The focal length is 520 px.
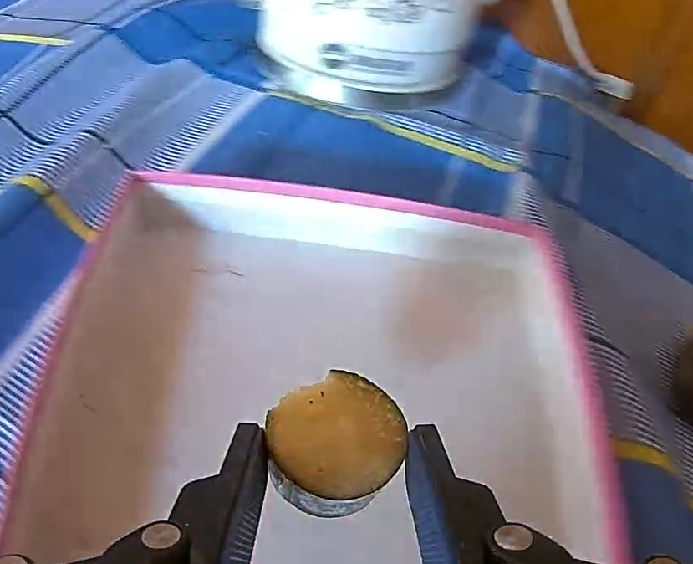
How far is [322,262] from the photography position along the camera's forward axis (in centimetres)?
22.6

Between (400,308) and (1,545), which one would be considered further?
(400,308)

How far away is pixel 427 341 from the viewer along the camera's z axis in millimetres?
209

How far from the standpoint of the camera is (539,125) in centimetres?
35.7

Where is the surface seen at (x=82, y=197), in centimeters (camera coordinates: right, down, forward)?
(-12.7, -4.2, 22.3)

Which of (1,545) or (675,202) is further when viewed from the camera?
(675,202)

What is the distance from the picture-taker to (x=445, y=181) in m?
0.285

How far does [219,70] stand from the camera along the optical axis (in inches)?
12.78

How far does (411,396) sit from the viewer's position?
0.192m

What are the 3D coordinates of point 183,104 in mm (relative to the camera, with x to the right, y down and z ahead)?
(-99, -109, 290)

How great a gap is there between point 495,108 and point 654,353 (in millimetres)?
217

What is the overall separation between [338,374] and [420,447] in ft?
0.097

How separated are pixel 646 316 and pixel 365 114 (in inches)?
8.19

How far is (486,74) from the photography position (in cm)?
40.6

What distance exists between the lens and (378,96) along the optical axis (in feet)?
1.071

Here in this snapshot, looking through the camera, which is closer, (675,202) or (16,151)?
(16,151)

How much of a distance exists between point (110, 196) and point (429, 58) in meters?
0.212

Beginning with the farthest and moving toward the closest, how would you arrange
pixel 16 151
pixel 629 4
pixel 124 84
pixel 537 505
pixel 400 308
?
pixel 629 4 → pixel 124 84 → pixel 16 151 → pixel 400 308 → pixel 537 505

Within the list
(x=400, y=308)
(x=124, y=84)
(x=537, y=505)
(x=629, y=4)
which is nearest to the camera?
(x=537, y=505)

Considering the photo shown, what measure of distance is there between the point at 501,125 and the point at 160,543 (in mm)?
346

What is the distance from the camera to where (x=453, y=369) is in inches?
7.98

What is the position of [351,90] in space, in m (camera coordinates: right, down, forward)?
(0.004, -0.125, 0.320)
